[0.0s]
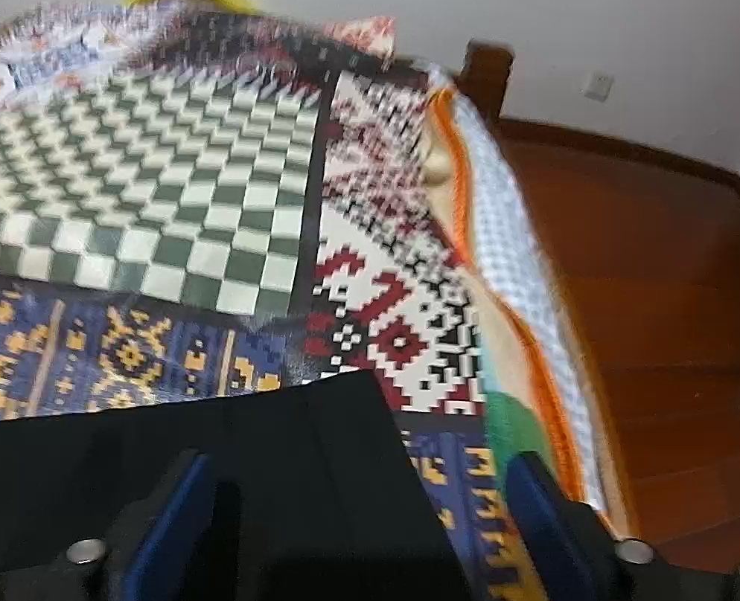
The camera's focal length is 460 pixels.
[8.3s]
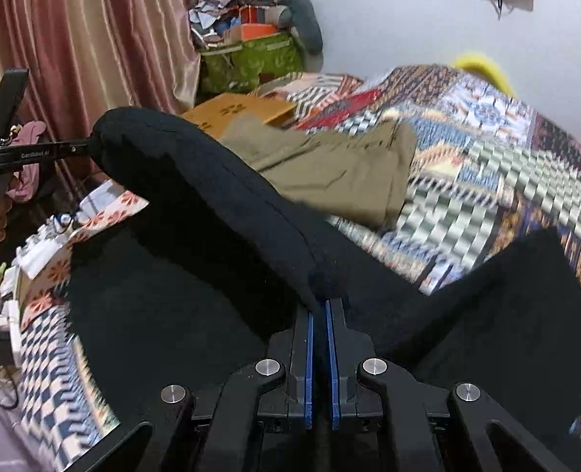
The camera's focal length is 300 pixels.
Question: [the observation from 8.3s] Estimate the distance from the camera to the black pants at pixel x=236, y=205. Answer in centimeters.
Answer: 14.2 cm

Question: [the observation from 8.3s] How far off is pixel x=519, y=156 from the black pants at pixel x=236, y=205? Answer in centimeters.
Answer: 41.5 cm

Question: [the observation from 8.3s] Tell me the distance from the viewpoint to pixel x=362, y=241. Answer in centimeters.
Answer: 28.9 cm

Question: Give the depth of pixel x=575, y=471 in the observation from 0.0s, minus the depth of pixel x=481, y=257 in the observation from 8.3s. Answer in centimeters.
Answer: -7.7 cm

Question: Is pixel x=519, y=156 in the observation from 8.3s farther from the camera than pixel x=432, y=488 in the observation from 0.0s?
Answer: Yep

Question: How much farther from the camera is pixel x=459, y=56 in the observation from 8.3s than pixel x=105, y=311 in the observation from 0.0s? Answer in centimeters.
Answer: 87.1 cm

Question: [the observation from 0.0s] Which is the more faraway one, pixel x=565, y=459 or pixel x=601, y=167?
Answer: Pixel x=601, y=167

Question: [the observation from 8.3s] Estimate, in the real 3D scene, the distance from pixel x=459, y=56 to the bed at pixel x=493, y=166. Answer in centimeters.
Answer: 118.4 cm

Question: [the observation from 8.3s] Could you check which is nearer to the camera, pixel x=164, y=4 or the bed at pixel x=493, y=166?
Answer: The bed at pixel x=493, y=166

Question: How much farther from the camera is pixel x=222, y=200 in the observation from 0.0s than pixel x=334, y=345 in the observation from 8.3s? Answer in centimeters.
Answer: 13.7 cm

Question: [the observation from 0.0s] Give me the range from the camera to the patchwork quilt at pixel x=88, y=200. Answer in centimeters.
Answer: 20.0 cm

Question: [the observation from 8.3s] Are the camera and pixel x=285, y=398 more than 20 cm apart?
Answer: Nope

